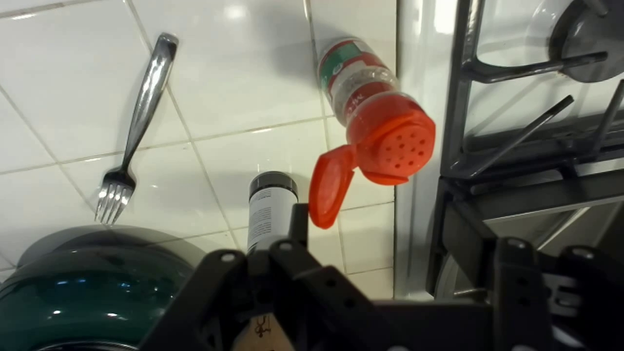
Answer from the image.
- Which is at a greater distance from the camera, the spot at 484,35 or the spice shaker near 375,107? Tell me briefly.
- The farther one is the spot at 484,35.
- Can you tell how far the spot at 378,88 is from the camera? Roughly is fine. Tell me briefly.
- The depth is 19 cm.
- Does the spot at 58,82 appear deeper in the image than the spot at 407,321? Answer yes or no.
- Yes.
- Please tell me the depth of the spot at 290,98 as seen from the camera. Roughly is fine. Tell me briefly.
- 28 cm from the camera.
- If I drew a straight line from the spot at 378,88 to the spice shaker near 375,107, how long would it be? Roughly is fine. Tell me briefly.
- approx 2 cm
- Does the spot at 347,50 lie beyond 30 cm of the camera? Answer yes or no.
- No.
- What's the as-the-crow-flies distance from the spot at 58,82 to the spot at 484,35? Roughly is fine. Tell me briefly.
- They're about 33 cm apart.
